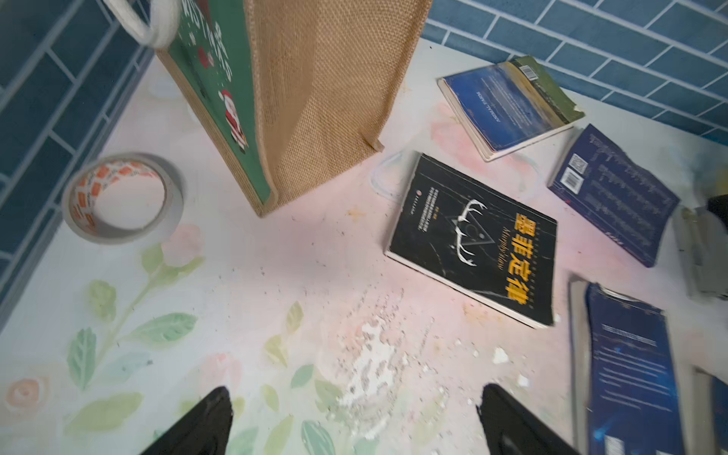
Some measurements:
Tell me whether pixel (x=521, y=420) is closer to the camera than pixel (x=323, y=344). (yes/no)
Yes.
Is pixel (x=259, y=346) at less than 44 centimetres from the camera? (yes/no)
Yes.
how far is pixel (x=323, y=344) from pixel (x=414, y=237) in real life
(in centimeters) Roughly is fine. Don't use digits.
Fifteen centimetres.
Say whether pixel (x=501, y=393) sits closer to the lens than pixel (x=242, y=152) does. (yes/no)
Yes.
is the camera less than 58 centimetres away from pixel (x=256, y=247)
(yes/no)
Yes.
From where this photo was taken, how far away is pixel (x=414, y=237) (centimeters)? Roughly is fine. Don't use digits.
Thirty centimetres.
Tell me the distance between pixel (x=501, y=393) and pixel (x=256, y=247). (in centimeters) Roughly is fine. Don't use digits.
Twenty-five centimetres.
